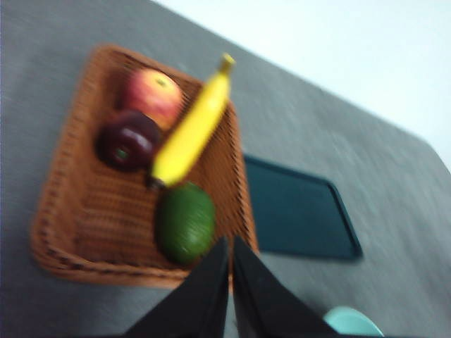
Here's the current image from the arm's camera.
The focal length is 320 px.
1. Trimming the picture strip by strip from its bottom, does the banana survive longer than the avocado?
yes
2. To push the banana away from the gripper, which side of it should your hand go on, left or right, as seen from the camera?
right
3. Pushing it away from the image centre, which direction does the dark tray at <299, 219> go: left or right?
right
